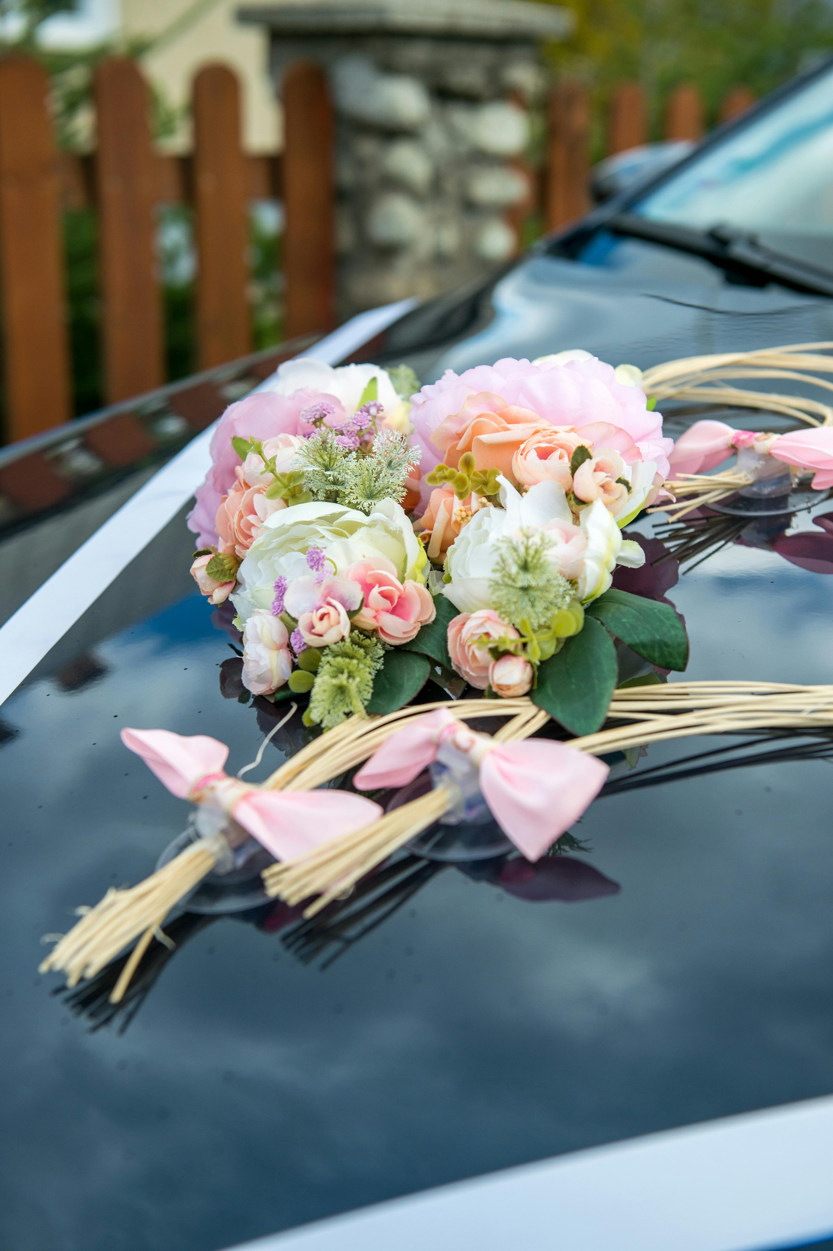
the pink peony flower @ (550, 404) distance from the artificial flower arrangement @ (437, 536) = 10.5 cm.
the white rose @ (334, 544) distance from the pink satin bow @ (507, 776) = 18.4 cm.
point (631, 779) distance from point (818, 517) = 29.2 cm.
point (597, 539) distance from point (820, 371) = 41.0 cm.
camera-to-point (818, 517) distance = 106.5 cm.
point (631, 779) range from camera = 86.0 cm.
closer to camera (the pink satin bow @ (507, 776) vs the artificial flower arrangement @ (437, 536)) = The pink satin bow.
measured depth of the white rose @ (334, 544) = 93.2 cm.
